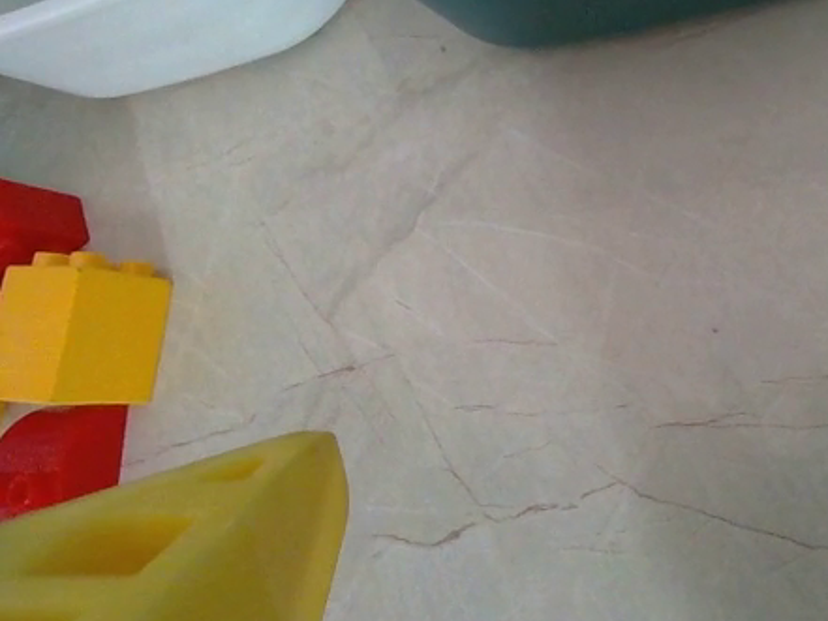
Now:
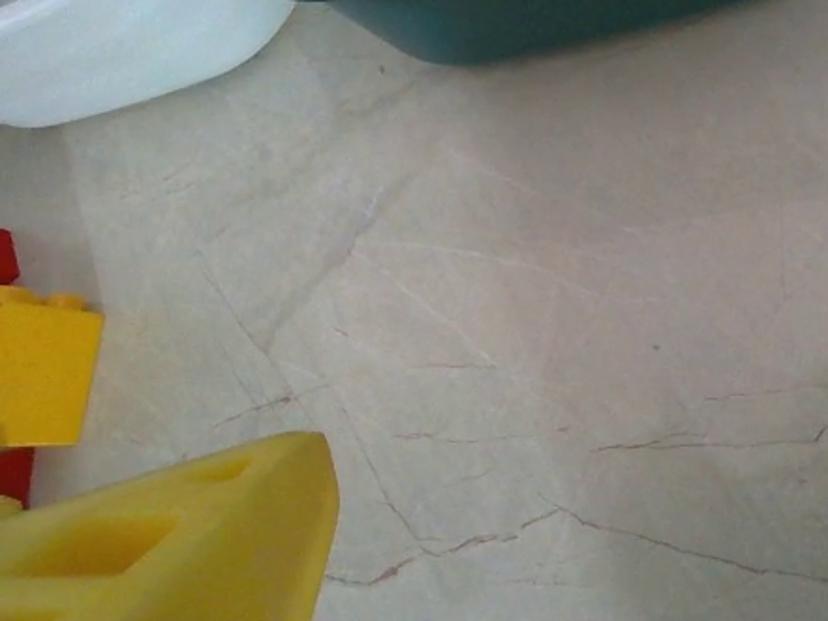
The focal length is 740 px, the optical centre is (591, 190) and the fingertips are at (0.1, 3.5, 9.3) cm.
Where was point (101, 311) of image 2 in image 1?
[170, 278]
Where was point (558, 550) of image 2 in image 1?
[616, 520]
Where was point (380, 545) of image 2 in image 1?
[442, 509]
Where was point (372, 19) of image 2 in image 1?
[438, 2]
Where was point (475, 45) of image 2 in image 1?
[539, 31]
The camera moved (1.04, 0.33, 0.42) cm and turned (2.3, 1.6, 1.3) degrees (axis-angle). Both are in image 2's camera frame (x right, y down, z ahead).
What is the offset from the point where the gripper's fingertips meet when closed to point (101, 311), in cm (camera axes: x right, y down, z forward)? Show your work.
In image 1: (170, 278)
Lens distortion: small
Corrected for the turn = (170, 278) rotated by (-2.3, -1.6, -1.3) degrees = (142, 320)
Shift in x = 142 - 101 = 41 px
Pixels from centre = 142 - 591 = -449 px
Depth = (focal length · move right - pixels from centre · move ahead) / shift = (740 · 1.04 - (-449) · 0.42) / 41 = (769.6 - (-188.58)) / 41 = 958.18 / 41 = 23.4 cm
Right of the camera ≈ -15.7 cm
Down from the camera ≈ 3.9 cm
From the fingertips = (right, down, depth) - fingertips = (-15.7, 3.9, 23.4) - (0.1, 3.5, 9.3) = (-15.8, 0.4, 14.1) cm
Between the fingers? no
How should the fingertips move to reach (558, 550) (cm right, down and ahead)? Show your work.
In image 1: (616, 520)
Lens distortion: small
Corrected for the turn = (616, 520) rotated by (-2.3, -1.6, -1.3) degrees = (604, 556)
Shift in x = 604 - 558 = 46 px
Pixels from centre = 604 - 591 = 13 px
Depth = (focal length · move right - pixels from centre · move ahead) / shift = (740 · 1.04 - 13 · 0.42) / 46 = (769.6 - 5.46) / 46 = 764.14 / 46 = 16.6 cm
Right of the camera = (x - centre x) · depth / focal length = (558 - 591) · 16.6 / 740 = -0.7 cm
Down from the camera = (y - centre y) · depth / focal length = (550 - 190) · 16.6 / 740 = 8.1 cm
From the fingertips = (right, down, depth) - fingertips = (-0.7, 8.1, 16.6) - (0.1, 3.5, 9.3) = (-0.8, 4.6, 7.3) cm
Between the fingers? no
